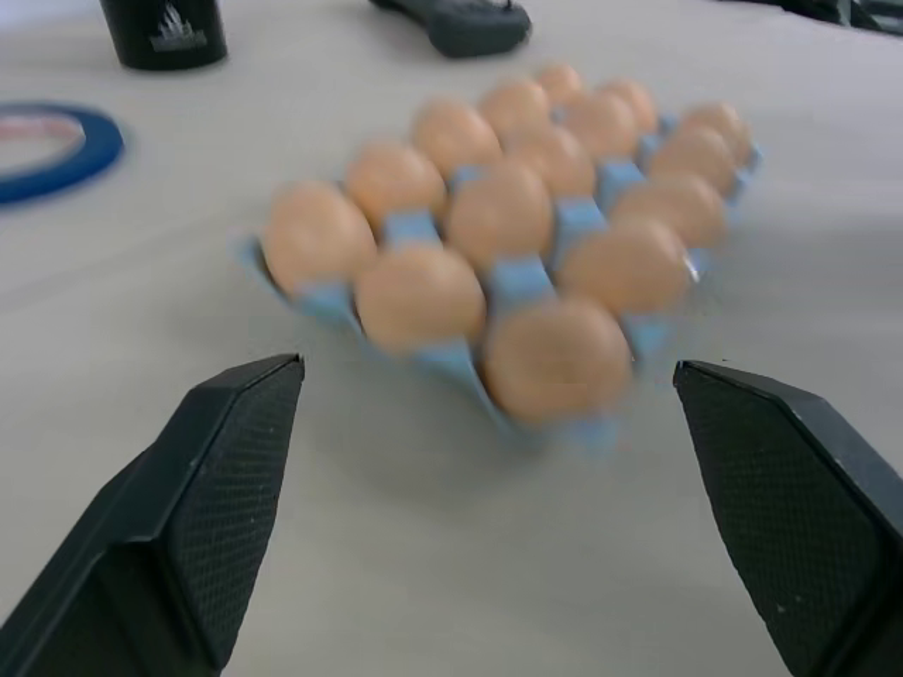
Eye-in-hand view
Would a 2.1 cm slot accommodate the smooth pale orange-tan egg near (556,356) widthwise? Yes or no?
No.
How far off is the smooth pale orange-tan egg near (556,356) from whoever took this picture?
15.9 cm.
